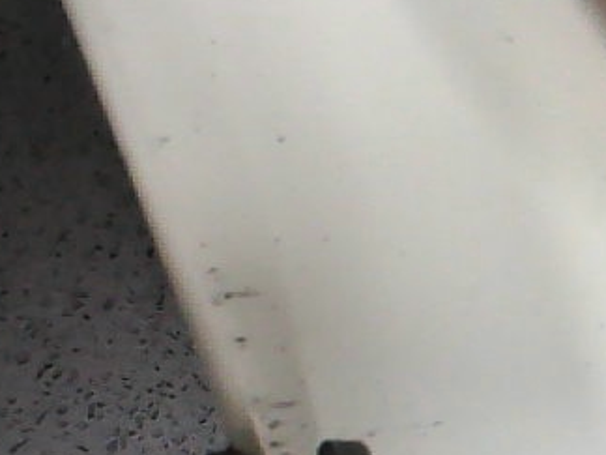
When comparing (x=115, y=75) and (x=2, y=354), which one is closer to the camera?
(x=115, y=75)

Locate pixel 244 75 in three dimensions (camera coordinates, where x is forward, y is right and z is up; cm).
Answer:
(15.7, -1.0, 2.6)

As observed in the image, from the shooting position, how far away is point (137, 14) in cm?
15.6

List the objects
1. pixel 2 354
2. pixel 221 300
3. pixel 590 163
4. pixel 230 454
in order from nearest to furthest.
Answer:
pixel 230 454 → pixel 221 300 → pixel 590 163 → pixel 2 354

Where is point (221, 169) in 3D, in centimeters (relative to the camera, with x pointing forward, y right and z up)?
(15.4, -1.4, 1.0)

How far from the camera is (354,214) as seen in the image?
0.158 m

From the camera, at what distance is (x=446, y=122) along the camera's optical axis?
16.4 cm

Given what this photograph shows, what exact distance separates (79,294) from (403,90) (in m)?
0.097

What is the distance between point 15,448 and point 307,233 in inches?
3.84

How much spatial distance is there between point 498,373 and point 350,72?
2.29 inches

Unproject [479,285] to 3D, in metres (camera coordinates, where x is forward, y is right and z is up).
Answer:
(0.162, 0.031, -0.010)

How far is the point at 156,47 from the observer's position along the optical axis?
0.156m

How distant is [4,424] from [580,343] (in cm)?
12.7

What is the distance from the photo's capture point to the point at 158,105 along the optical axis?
154 mm

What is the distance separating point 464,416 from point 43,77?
0.431ft

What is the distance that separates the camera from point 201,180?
6.03 inches

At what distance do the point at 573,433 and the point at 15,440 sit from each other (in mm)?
122

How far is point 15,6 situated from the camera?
0.739ft

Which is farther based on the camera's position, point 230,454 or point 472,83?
point 472,83

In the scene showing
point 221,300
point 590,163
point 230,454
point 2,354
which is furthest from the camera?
point 2,354

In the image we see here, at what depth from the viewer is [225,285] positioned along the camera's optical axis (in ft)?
0.495

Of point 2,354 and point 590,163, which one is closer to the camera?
point 590,163

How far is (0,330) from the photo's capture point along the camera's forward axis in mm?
211
